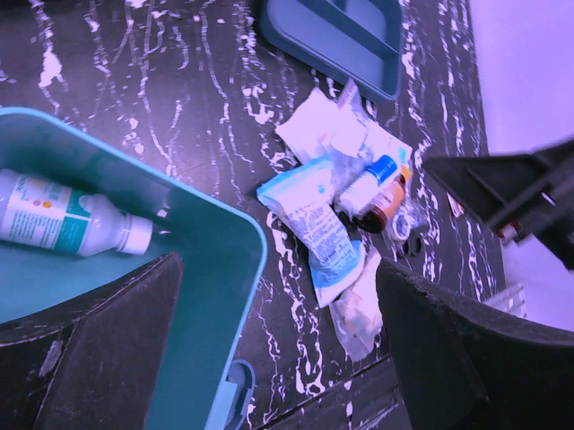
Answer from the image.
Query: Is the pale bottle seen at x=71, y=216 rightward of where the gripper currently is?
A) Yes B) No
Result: B
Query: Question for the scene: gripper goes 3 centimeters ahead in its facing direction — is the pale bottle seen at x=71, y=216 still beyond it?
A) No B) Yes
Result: B
